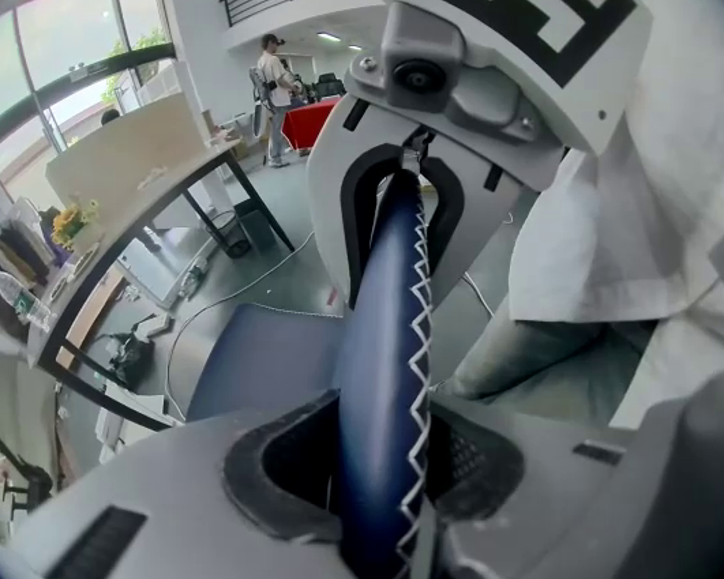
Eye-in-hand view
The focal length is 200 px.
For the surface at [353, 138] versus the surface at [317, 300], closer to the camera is the surface at [353, 138].
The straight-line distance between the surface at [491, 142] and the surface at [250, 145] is 5.144 m.
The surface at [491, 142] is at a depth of 0.066 m.
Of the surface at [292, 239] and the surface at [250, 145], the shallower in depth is the surface at [292, 239].
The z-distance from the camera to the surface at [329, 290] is 1.107 m.
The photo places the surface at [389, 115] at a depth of 0.072 m.
